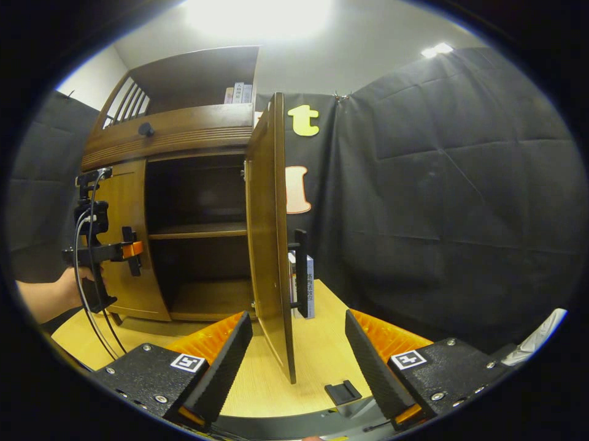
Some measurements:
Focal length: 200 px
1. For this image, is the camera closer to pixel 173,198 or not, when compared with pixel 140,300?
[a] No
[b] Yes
a
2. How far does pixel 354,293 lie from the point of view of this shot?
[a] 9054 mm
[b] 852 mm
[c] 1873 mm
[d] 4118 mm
b
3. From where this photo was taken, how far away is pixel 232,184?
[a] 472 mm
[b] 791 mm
b
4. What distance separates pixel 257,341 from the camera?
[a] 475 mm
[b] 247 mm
a
